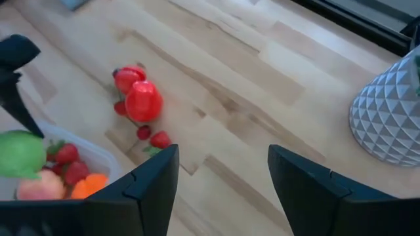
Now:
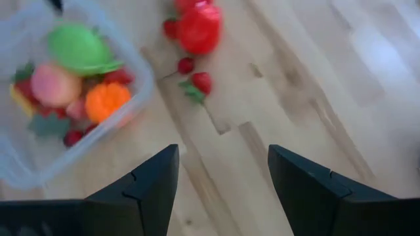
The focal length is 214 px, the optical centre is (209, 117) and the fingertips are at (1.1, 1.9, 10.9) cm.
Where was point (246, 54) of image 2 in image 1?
[187, 102]
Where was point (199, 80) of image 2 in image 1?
[157, 140]
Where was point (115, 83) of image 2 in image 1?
[91, 173]
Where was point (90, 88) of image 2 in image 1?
[73, 186]
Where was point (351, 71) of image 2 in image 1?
[272, 82]
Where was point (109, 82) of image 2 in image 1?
[85, 177]
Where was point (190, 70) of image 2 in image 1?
[148, 134]
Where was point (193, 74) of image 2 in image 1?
[152, 136]
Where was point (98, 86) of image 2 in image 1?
[78, 183]
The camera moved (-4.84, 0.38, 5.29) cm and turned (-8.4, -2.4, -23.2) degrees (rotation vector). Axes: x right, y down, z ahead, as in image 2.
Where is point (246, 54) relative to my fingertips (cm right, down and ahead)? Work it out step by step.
Same point in image 1: (187, 102)
Lens distortion: small
Without the rotation = (187, 102) rotated by (8.4, 2.4, 23.2) degrees = (210, 65)
Shift in x = 210 - 246 = -36 px
Pixels from centre = 210 - 209 = 1 px
Depth = (focal length * move right - pixels from centre * move ahead) / shift = (214 * (-4.84) - 1 * 5.29) / (-36) = (-1035.76 - 5.29) / (-36) = -1041.05 / (-36) = 28.9 cm
Right of the camera = (x - centre x) * depth / focal length = (246 - 209) * 28.9 / 214 = 5.0 cm
Down from the camera = (y - centre y) * depth / focal length = (54 - 117) * 28.9 / 214 = -8.5 cm
Offset = (right, down, depth) - fingertips = (5.0, -8.5, 28.9) - (1.1, 1.9, 10.9) = (3.9, -10.4, 18.0) cm
Would closing now pinch that exact spot? no
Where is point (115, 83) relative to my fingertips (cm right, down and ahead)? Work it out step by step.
Same point in image 1: (91, 173)
Lens distortion: small, but there's too little parallax to triangulate reliably
Depth by eye ~ 24.5 cm
Right of the camera = (x - centre x) * depth / focal length = (115 - 209) * 24.5 / 214 = -10.8 cm
Down from the camera = (y - centre y) * depth / focal length = (83 - 117) * 24.5 / 214 = -3.9 cm
Offset = (right, down, depth) - fingertips = (-10.8, -3.9, 24.5) - (1.1, 1.9, 10.9) = (-11.9, -5.8, 13.6) cm
Would closing now pinch that exact spot? no
